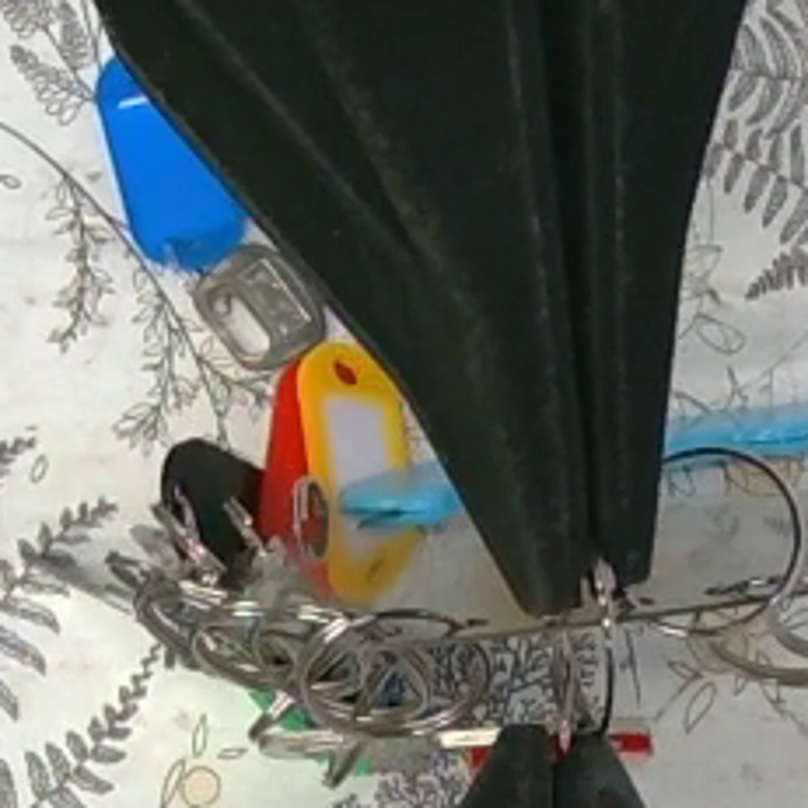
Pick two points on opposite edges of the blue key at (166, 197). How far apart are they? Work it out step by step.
True size: about 3.6 cm
Edge pixels: (102, 121), (219, 259)
Apparent size = sqrt((219 - 102)^2 + (259 - 121)^2) = 181 px
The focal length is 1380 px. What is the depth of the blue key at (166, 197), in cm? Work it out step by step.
Distance from the camera = focal length * true size / apparent size = 1380 * 3.6 / 181 = 27.4 cm
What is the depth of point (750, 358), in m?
0.275
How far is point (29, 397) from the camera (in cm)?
25.9
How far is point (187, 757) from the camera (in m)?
0.253
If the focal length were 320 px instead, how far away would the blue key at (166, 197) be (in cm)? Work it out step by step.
Distance from the camera = focal length * true size / apparent size = 320 * 3.6 / 181 = 6.4 cm
